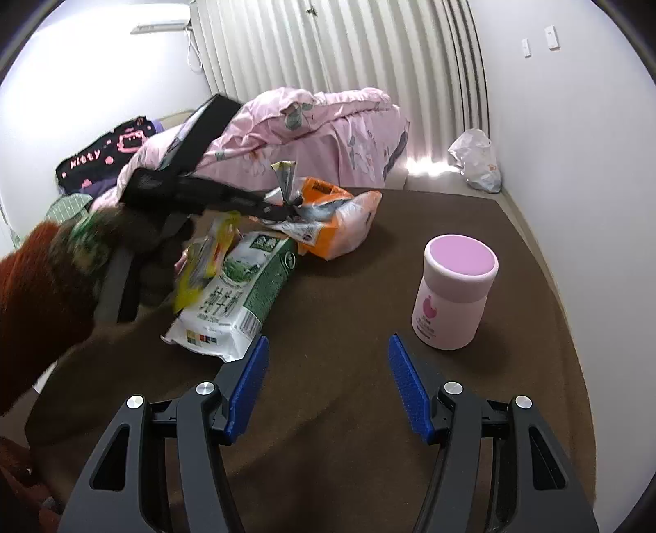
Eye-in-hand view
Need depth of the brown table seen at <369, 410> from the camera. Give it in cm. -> around 13.4 cm
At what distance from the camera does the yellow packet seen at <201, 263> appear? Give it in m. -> around 0.203 m
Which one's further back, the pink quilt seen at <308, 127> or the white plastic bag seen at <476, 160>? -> the white plastic bag
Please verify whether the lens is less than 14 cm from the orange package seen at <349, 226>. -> no
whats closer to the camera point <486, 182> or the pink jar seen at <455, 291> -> the pink jar seen at <455, 291>
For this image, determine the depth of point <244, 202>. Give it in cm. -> around 19.8 cm
